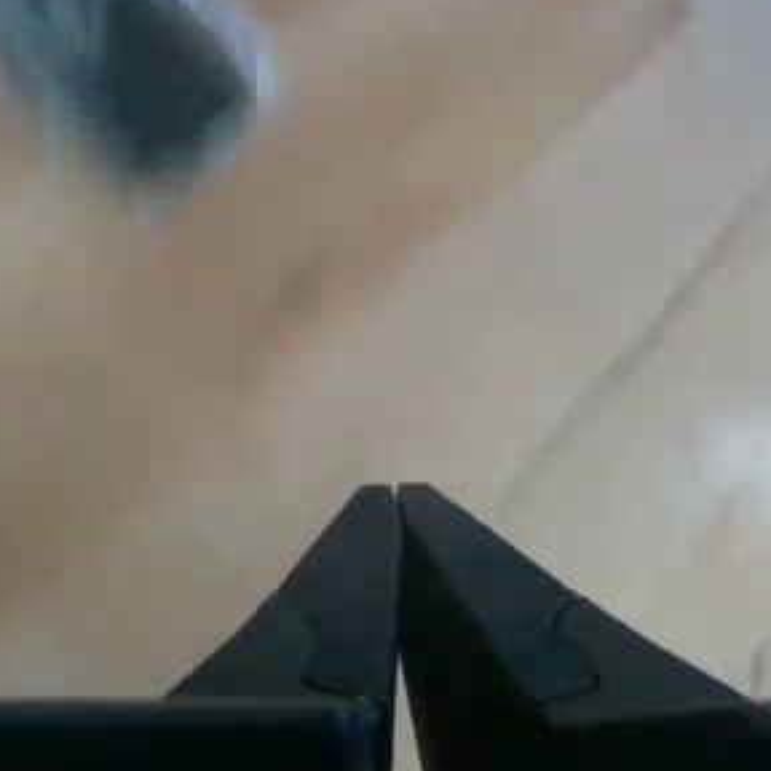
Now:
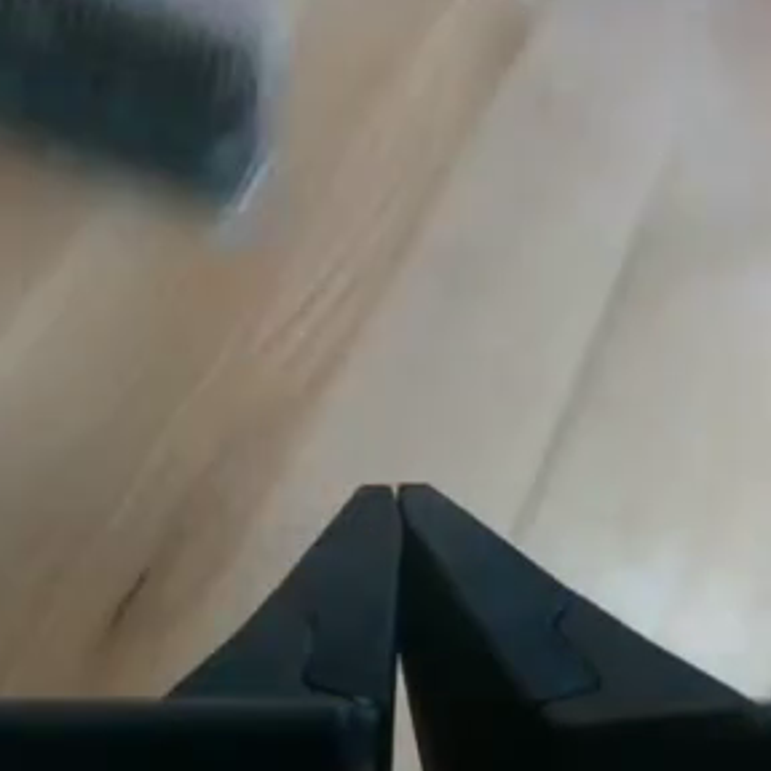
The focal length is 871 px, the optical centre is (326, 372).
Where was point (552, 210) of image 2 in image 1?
[655, 138]
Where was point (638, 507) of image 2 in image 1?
[676, 400]
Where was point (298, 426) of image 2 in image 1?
[424, 201]
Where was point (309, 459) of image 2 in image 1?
[426, 229]
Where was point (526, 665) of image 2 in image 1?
on the gripper
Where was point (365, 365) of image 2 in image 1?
[484, 181]
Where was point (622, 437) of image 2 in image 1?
[674, 339]
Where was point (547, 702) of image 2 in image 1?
on the gripper
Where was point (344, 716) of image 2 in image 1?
on the gripper
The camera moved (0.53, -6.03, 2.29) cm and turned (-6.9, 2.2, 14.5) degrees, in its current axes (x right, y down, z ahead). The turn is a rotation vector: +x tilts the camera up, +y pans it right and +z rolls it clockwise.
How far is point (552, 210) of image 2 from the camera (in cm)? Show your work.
Same point in image 1: (655, 138)
Lens distortion: small
Corrected for the turn = (655, 138) rotated by (6.9, -2.2, -14.5) degrees = (547, -49)
Shift in y = -49 - 210 = -259 px
Pixels from centre = -49 - 372 = -421 px
Depth = (focal length * move down - pixels from centre * move ahead) / shift = (871 * (-6.03) - (-421) * 2.29) / (-259) = (-5252.13 - (-964.09)) / (-259) = -4288.04 / (-259) = 16.6 cm
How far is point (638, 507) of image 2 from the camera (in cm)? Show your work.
Same point in image 1: (676, 400)
Lens distortion: small
Corrected for the turn = (676, 400) rotated by (6.9, -2.2, -14.5) degrees = (624, 212)
Shift in y = 212 - 507 = -295 px
Pixels from centre = 212 - 372 = -160 px
Depth = (focal length * move down - pixels from centre * move ahead) / shift = (871 * (-6.03) - (-160) * 2.29) / (-295) = (-5252.13 - (-366.4)) / (-295) = -4885.73 / (-295) = 16.6 cm
